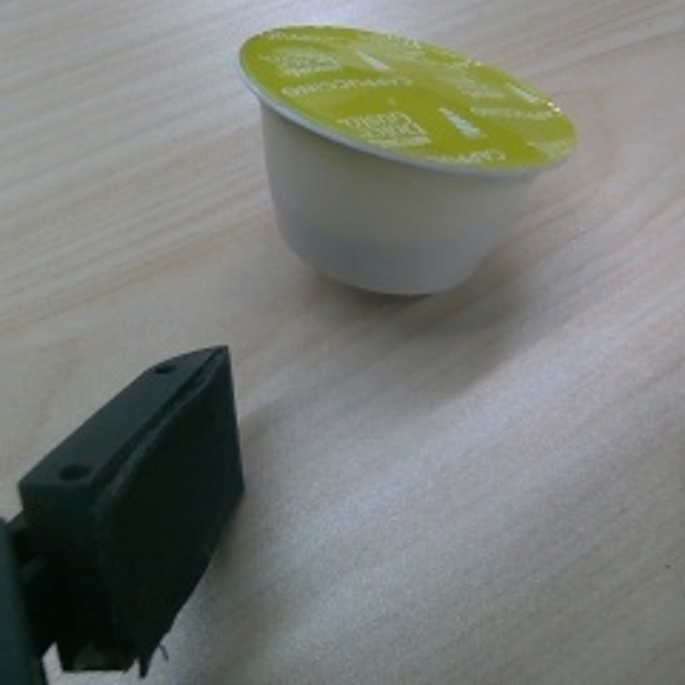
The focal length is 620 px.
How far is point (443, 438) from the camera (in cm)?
10.6
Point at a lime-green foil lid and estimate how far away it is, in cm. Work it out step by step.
Location: (383, 92)
Endpoints: (242, 59), (574, 142)
Size in the image = sqrt((574 - 242)**2 + (142 - 59)**2) = 342 px
Real size ~ 5.2 cm
Distance from the camera = focal length * real size / size in the image = 620 * 5.2 / 342 = 9.4 cm
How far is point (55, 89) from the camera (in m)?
0.15
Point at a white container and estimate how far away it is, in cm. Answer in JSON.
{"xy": [403, 172], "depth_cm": 8.4}
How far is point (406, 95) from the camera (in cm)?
9.2
